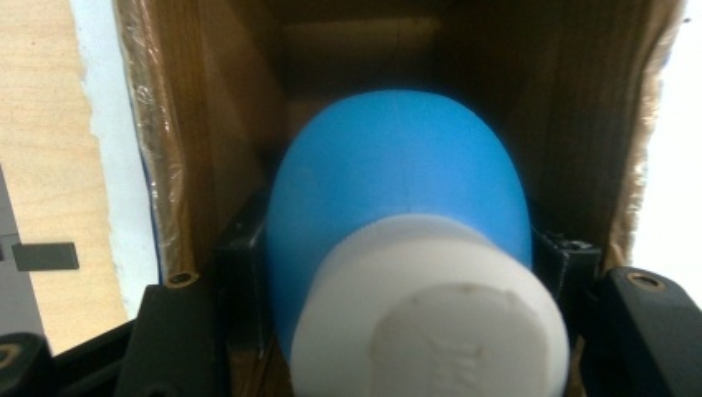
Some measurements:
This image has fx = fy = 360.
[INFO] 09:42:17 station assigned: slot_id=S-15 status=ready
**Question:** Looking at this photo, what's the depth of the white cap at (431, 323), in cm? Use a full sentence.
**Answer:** The range from the camera to the white cap at (431, 323) is 5.1 cm.

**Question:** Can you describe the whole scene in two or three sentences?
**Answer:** A blue bottle with a white cap is held between the black jaws of a gripper, in front of or over an open cardboard box. Clear tape runs along the box's edges, and a light wood-grain surface shows on the left.

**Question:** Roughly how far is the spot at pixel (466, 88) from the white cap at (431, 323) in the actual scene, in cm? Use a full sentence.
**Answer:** From the spot at pixel (466, 88) to the white cap at (431, 323) it is 15.0 cm.

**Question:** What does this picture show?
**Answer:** It shows a gripper with black jaws holding a blue bottle with a white cap at an open cardboard box.

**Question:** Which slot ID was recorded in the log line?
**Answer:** Slot S-15

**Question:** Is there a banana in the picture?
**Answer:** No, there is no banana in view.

